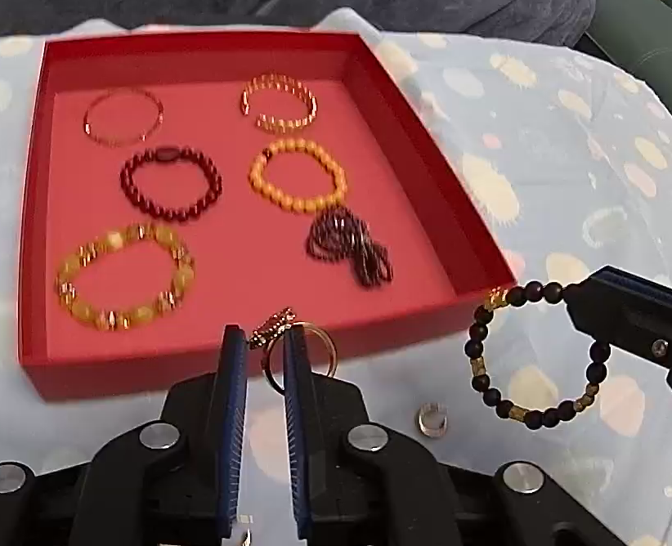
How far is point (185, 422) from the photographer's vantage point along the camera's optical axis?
0.087m

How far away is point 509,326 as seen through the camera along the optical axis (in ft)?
0.999

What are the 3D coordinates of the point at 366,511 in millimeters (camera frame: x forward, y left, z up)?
(71, -6, -36)

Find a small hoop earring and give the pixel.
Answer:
(431, 419)

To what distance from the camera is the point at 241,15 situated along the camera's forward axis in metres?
0.807

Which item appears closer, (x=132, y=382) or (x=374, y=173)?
(x=132, y=382)

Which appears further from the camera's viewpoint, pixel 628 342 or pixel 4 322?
pixel 4 322

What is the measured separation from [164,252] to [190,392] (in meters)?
0.190

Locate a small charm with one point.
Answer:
(304,340)

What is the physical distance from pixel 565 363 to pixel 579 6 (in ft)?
3.782

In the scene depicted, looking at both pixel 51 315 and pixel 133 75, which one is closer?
pixel 51 315

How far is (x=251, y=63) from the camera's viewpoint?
357 millimetres

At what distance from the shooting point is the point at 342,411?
0.094 metres

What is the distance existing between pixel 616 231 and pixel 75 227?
0.419 m

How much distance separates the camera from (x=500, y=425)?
0.267m

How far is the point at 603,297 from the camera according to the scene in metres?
0.146

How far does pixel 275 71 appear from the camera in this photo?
371 millimetres

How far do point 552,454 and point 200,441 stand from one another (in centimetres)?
25.0

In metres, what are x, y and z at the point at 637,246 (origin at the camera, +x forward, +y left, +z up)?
(0.391, -0.270, 0.014)

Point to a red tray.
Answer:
(116,373)
